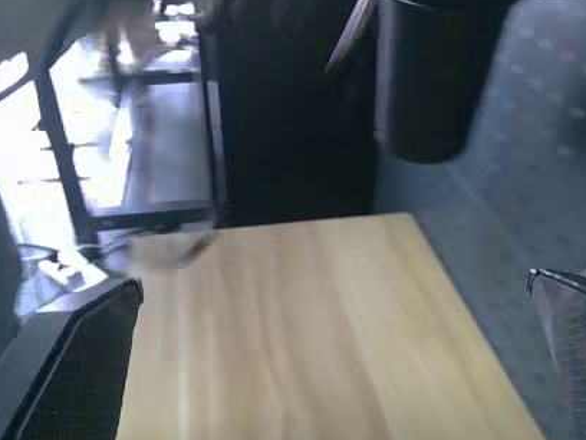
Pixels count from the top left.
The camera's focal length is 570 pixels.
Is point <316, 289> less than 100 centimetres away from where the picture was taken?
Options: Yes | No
Yes
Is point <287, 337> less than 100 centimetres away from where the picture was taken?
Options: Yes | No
Yes
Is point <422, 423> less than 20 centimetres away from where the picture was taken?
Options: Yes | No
No
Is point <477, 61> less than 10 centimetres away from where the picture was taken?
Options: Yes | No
No
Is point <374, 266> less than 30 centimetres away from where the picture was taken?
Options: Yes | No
No
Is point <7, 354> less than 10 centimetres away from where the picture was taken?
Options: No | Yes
Yes
